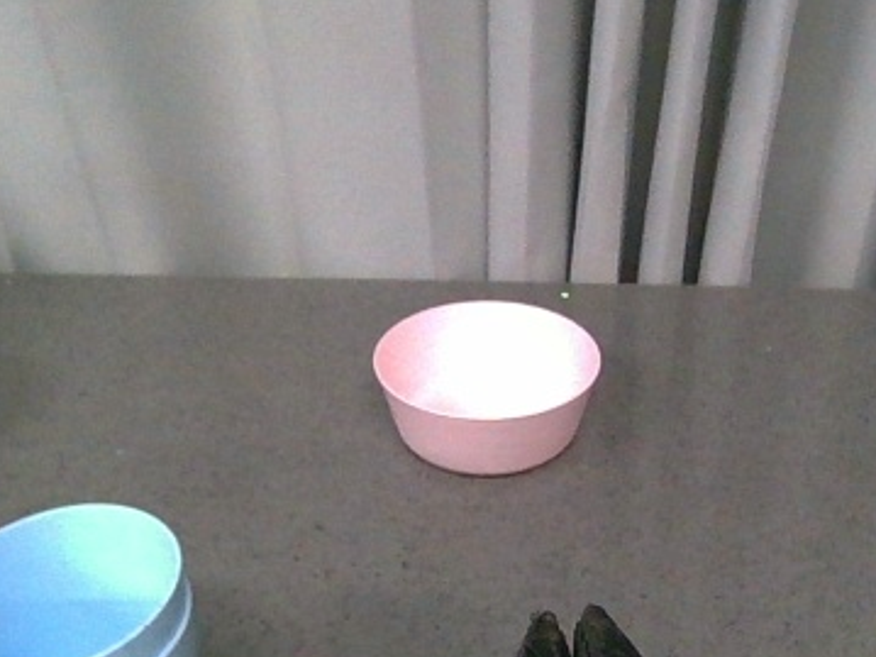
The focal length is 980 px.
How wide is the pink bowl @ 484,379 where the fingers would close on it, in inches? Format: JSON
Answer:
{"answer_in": 4.4}
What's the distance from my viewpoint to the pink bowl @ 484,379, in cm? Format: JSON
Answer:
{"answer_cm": 56.9}
